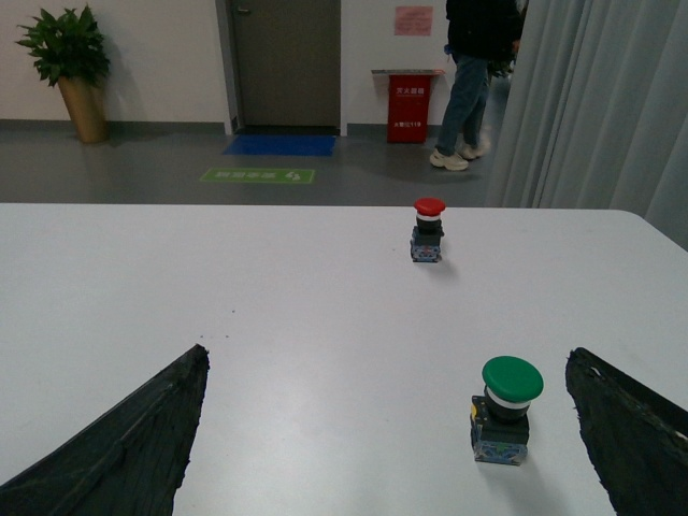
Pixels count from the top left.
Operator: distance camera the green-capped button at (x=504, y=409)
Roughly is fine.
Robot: 27 cm
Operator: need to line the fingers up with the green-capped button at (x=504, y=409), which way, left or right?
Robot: Right
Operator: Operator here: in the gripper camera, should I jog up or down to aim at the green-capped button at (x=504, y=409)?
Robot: Down
